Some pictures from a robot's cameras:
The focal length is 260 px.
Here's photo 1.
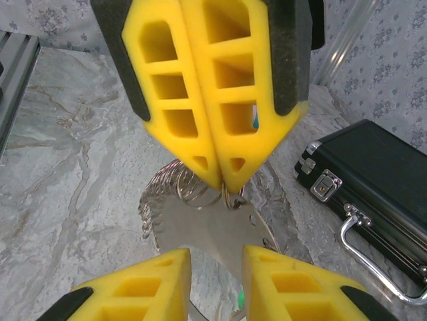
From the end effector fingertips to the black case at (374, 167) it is 322mm.
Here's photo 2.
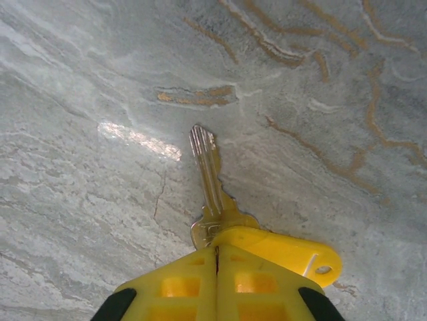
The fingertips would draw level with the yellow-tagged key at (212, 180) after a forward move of 8mm.
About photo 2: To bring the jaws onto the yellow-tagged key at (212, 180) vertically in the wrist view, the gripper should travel 28mm up.
